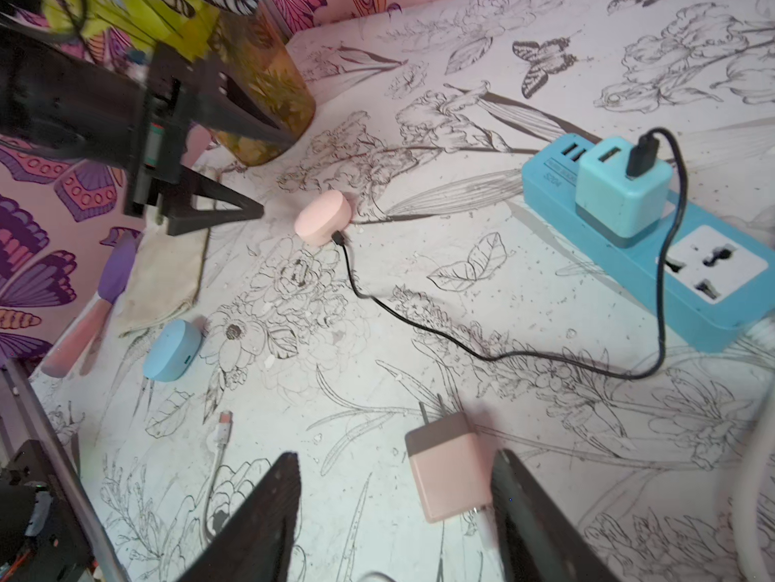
Q1. In the camera's view, which direction should the gripper travel to get farther from the blue power strip, left or right?
A1. left

Q2. In this frame rotated by 180 degrees, is the blue power strip to the left or right of the pink charger adapter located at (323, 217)?
A2. left

Q3. Seen from the camera, would moving rightward make the gripper's sideways miss of the pink charger adapter worse?
A3. yes

Q4. Working up from the photo's lower edge, would the pink charger adapter be met sooner than the blue power strip?
A4. no

Q5. If the photo were read like a map with north at the top, which of the blue power strip or the pink charger adapter would be further south?
A5. the blue power strip

